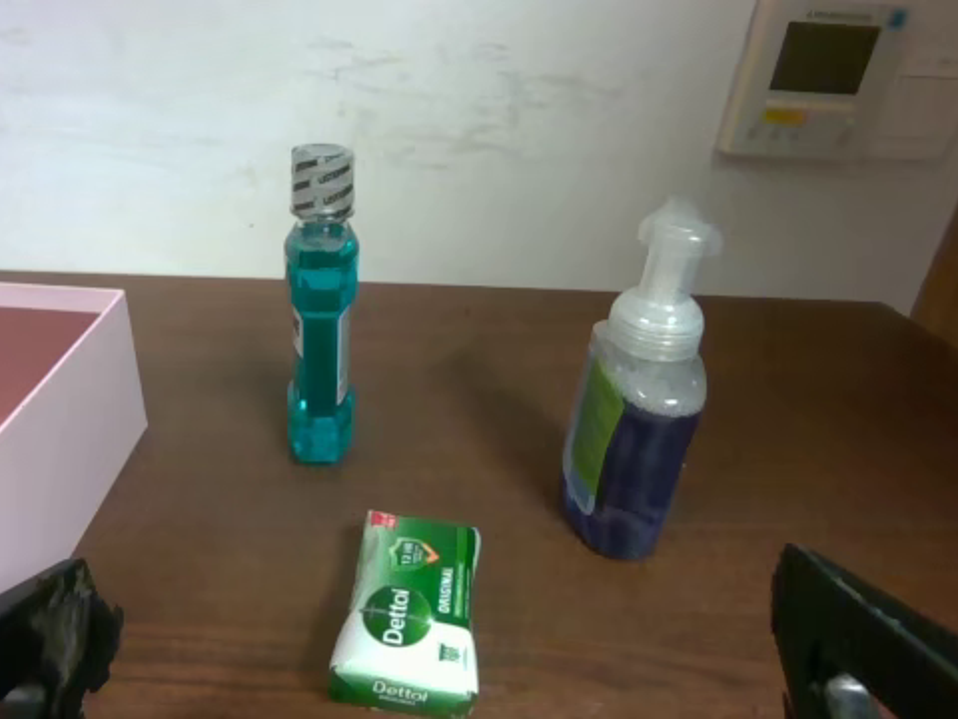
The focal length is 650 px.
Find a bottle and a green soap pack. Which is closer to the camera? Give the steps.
Bottle: at (643, 388), depth ≈ 29.5 cm
Green soap pack: at (404, 660), depth ≈ 24.3 cm
Compare the depths: 24.3 < 29.5
Closer to the camera: green soap pack
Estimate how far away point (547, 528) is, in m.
0.35
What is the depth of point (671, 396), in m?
0.29
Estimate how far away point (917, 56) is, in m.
0.54
